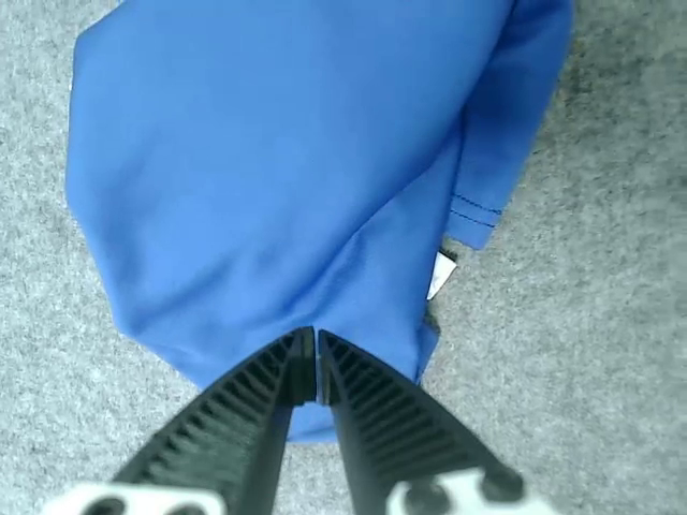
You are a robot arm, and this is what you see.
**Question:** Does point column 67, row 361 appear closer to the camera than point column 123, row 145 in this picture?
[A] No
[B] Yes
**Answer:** A

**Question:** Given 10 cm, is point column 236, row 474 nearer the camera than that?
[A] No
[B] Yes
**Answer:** B

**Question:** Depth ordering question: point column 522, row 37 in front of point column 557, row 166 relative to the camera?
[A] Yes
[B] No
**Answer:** A

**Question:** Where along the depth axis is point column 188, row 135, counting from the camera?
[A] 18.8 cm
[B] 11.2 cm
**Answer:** A

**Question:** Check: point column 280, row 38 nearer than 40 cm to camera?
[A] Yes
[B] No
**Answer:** A

